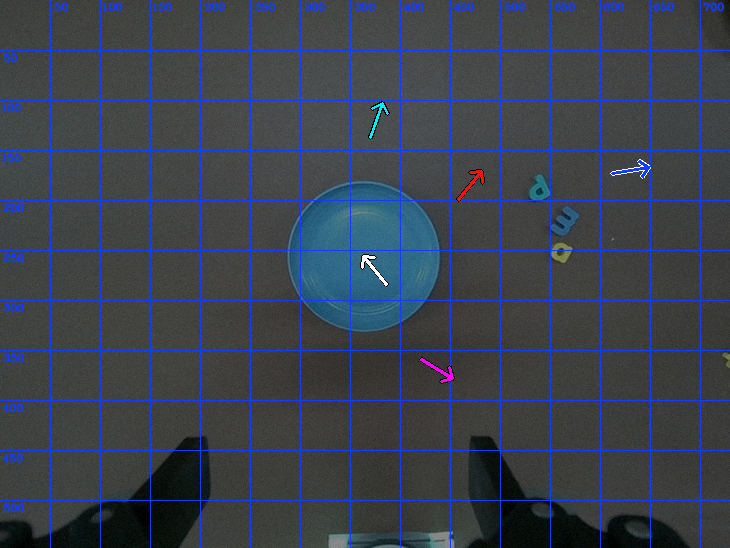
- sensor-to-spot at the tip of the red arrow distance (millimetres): 577
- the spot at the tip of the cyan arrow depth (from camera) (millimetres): 563
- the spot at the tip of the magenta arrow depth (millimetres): 632
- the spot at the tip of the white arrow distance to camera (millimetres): 595
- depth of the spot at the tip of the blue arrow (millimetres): 572
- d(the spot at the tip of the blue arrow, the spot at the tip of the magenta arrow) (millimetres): 383
